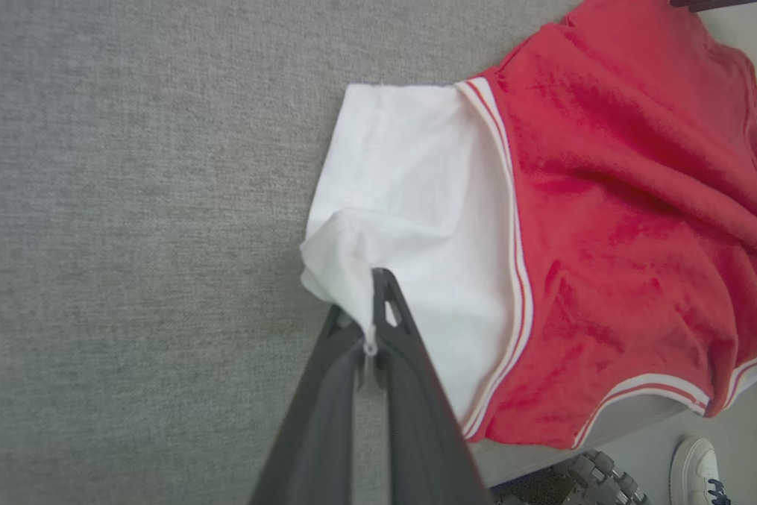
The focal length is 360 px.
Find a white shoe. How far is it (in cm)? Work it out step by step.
Position in the image: (699, 498)
Edges: (670, 485), (722, 490)
Size in the image = √((722 − 670)² + (490 − 485)²) = 52 px
Physical size ≈ 9.6 cm
Distance = focal length × physical size / size in the image = 360 × 9.6 / 52 = 66.5 cm
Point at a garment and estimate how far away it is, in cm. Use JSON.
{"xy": [550, 187], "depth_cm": 18.0}
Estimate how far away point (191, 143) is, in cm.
12.4
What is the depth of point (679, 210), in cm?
20.4
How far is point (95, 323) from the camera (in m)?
0.11
